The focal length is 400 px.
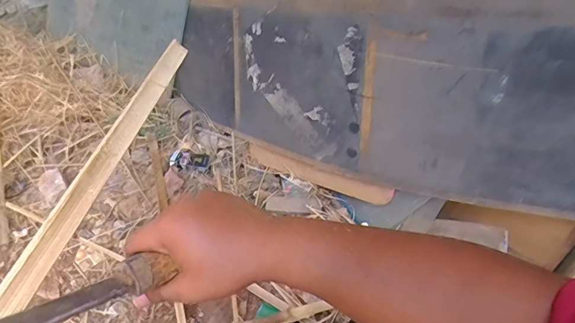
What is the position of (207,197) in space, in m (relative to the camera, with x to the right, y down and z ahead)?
(-0.066, 0.030, 0.327)

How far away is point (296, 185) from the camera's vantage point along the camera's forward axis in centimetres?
107.1

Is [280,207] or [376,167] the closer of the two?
[376,167]

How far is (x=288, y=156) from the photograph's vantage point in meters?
1.061

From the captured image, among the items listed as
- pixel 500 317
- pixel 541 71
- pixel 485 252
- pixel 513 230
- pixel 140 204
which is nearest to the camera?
pixel 500 317

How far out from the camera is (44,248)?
31.1 cm

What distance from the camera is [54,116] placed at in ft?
3.989

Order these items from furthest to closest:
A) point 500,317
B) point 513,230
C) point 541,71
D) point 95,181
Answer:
point 513,230, point 541,71, point 95,181, point 500,317

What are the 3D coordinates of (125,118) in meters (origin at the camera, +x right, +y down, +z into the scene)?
(-0.163, -0.044, 0.400)

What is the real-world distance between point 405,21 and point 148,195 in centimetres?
74.2

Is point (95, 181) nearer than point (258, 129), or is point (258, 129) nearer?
point (95, 181)

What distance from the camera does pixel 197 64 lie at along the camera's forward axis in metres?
1.221

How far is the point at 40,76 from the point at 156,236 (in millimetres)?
1203

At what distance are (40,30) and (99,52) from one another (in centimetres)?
34.0

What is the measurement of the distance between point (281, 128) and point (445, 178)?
420 millimetres

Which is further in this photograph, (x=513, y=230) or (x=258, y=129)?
(x=258, y=129)

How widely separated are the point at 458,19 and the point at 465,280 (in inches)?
20.76

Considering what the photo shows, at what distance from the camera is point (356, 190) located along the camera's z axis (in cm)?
97.1

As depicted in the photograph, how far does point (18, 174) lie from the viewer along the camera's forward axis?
1093 mm

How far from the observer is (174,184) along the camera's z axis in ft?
3.384

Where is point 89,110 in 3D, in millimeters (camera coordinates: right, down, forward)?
(-632, -164, 1266)

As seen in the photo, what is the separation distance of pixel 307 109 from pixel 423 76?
28.4 cm

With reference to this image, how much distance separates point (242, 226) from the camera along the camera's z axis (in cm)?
31.5
